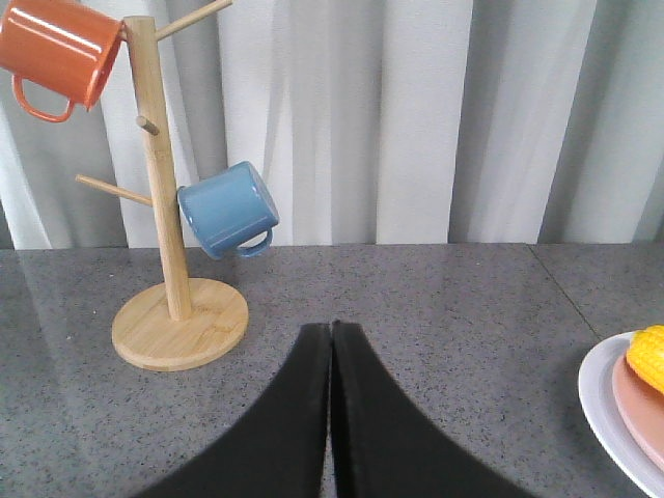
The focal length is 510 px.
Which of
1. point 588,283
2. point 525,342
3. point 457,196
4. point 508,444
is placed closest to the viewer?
point 508,444

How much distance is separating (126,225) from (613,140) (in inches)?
24.22

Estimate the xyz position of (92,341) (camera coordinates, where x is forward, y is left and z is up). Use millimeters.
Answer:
(502, 230, -102)

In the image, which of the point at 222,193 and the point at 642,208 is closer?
the point at 222,193

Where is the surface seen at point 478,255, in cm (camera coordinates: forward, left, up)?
(65.6, -19.2, -2.4)

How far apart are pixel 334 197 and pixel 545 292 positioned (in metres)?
0.272

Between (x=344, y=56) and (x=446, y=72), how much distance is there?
0.366ft

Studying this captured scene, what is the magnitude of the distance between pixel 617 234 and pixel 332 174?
39.5 centimetres

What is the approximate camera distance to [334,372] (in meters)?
0.095

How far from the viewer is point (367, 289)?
58.7 cm

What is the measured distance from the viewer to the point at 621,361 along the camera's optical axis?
43.2cm

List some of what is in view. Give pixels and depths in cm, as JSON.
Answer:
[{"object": "white plate", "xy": [613, 410], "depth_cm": 39.8}]

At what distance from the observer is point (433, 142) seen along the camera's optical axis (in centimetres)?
60.3

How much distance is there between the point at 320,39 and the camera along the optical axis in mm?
541

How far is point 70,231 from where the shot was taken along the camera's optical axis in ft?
2.168

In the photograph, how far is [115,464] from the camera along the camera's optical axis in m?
0.387

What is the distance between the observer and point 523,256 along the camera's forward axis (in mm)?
655

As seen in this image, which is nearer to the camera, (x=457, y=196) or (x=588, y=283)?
(x=588, y=283)
